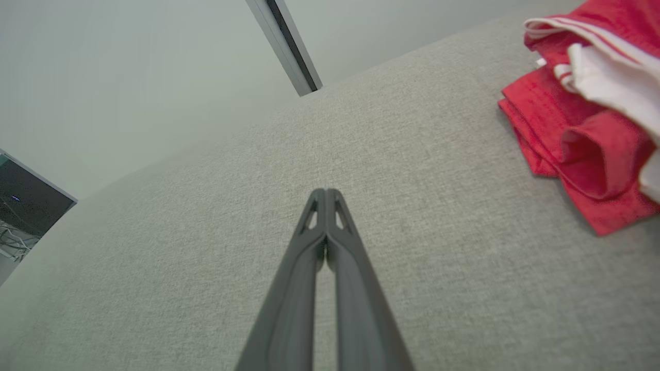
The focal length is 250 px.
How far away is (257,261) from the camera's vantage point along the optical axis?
177mm

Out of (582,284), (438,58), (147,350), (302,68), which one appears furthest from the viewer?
(302,68)

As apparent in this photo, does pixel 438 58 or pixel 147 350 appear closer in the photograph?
pixel 147 350

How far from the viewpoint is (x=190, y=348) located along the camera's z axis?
155 millimetres

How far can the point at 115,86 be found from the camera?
63.8cm

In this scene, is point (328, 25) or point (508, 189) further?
point (328, 25)

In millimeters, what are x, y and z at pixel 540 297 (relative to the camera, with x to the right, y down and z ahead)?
(91, 50, 105)

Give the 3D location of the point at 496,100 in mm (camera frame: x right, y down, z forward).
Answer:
(128, -62, 190)

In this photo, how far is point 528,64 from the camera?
206 mm

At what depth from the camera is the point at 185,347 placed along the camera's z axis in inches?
6.17

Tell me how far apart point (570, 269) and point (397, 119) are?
155mm

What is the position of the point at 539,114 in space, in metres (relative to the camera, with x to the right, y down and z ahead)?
(0.123, -0.039, 0.144)

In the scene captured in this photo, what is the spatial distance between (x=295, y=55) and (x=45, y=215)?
1165mm

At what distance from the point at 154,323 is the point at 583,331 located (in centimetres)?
24.7

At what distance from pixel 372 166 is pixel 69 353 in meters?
0.297

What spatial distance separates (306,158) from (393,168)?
8.8 centimetres

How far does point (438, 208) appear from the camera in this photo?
14.9 centimetres

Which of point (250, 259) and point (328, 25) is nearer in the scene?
point (250, 259)

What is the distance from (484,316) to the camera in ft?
0.356

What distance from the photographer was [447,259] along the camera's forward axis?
0.129 metres

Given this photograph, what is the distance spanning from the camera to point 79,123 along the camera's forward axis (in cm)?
70.9

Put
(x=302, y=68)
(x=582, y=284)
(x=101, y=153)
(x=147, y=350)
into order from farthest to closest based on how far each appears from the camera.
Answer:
(x=101, y=153)
(x=302, y=68)
(x=147, y=350)
(x=582, y=284)

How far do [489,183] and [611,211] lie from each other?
5.3 centimetres
